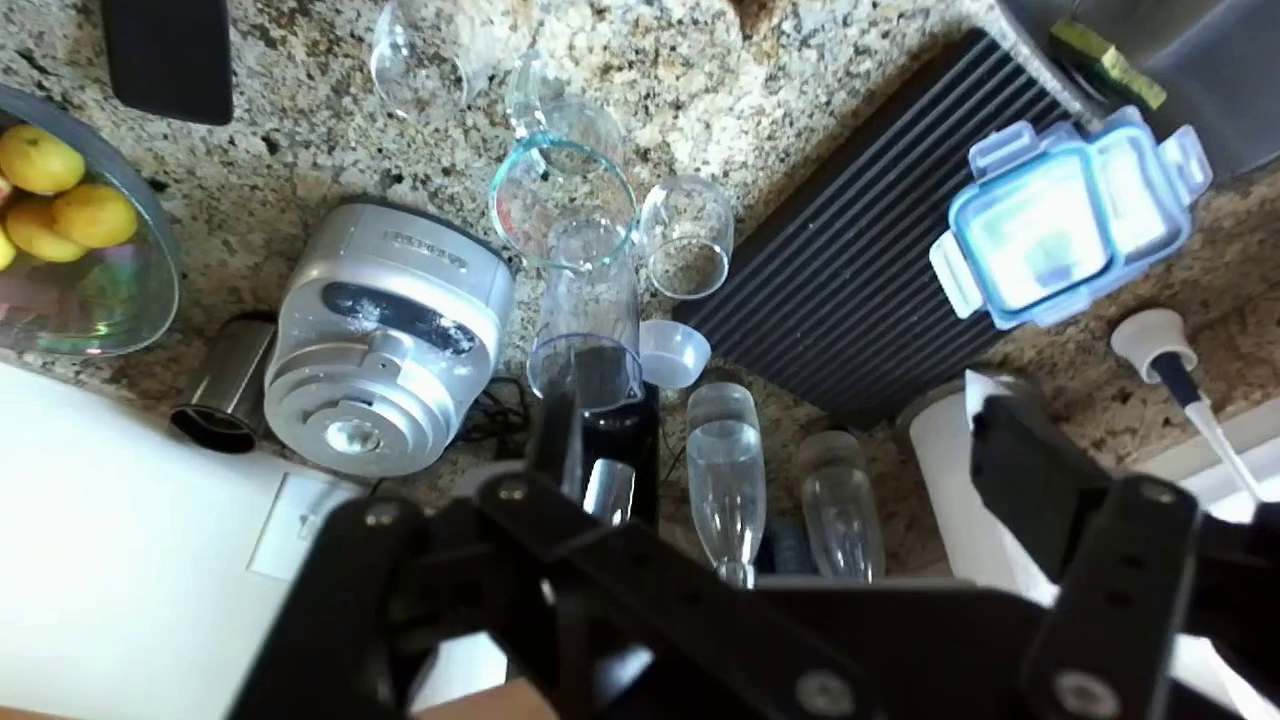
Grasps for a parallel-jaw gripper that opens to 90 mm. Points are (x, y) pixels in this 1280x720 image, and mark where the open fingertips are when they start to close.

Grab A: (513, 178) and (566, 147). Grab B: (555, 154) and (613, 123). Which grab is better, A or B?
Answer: B

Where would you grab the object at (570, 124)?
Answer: [[513, 60], [542, 157]]

